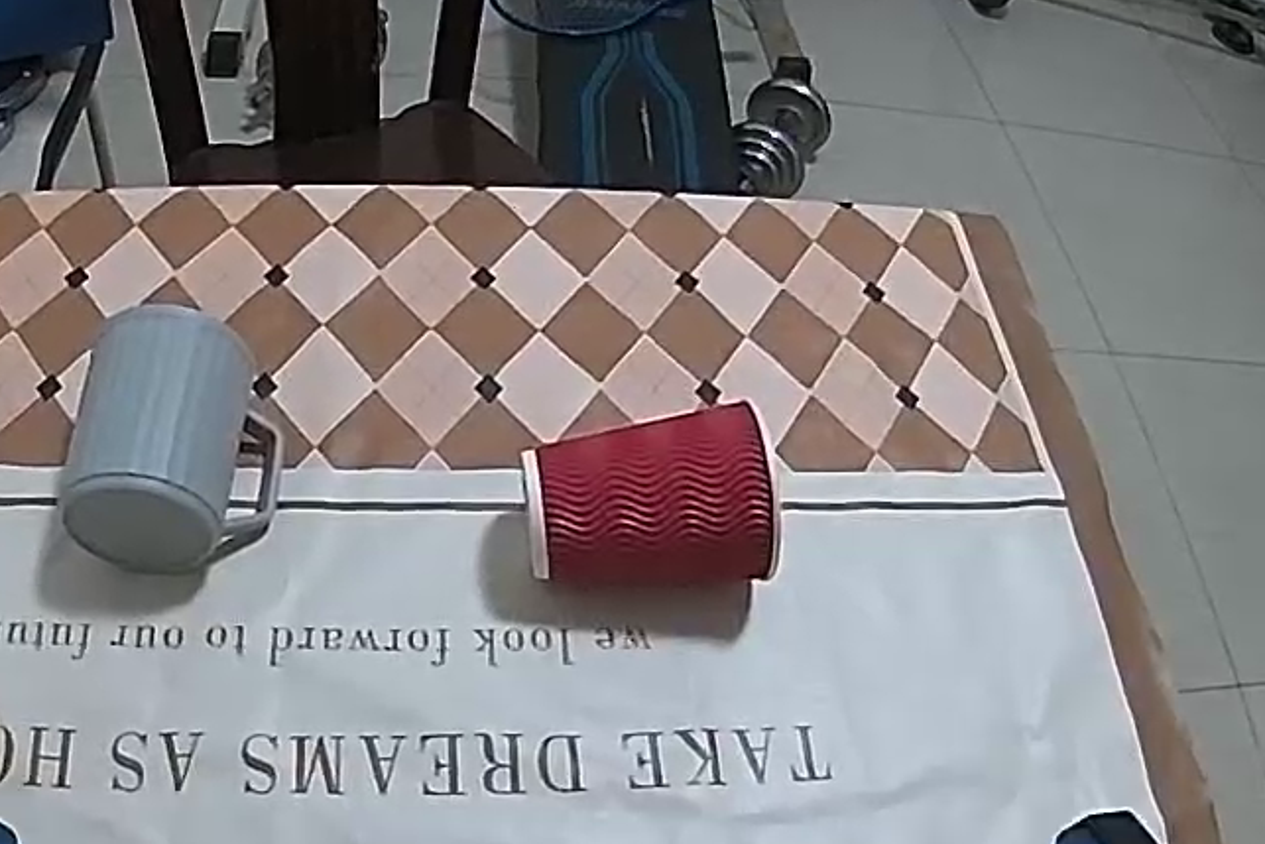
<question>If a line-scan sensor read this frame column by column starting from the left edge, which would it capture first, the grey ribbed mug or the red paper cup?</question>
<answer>the grey ribbed mug</answer>
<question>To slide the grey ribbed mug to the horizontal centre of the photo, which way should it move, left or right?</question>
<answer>right</answer>
